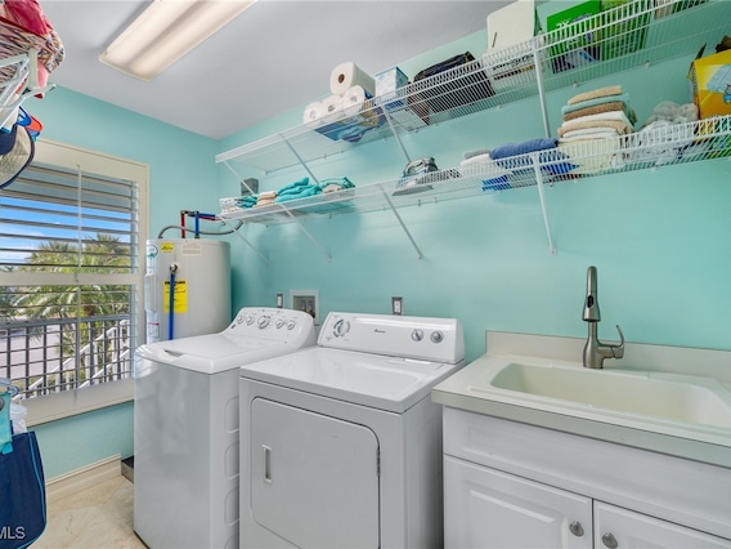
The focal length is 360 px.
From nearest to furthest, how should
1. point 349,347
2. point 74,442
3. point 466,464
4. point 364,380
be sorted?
point 466,464, point 364,380, point 349,347, point 74,442

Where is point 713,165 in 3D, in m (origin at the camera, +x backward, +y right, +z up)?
(-1.38, 1.27, 0.40)

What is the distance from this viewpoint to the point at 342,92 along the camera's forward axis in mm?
1822

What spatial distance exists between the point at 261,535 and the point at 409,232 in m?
1.58

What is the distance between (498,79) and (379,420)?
146 centimetres

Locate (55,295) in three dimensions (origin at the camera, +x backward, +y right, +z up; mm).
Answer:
(-2132, -1924, -131)

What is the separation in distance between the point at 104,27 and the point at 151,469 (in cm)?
221

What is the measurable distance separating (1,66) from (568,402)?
1595 millimetres

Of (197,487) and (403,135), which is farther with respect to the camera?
(403,135)

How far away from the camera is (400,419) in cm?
116

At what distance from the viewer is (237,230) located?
8.90 ft

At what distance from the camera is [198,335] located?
2352mm

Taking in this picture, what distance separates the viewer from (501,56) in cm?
142

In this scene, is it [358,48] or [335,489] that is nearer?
[335,489]

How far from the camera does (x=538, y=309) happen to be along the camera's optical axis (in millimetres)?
1679

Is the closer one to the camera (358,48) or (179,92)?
(358,48)

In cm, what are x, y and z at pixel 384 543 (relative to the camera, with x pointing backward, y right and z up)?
(-117, 6, -87)

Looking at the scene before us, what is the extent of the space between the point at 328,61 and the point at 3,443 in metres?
2.16

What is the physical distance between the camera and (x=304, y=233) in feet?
8.25

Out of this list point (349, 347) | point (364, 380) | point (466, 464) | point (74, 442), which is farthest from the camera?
point (74, 442)

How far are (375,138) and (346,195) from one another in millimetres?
551

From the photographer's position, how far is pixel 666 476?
900 millimetres

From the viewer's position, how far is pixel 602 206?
156 centimetres
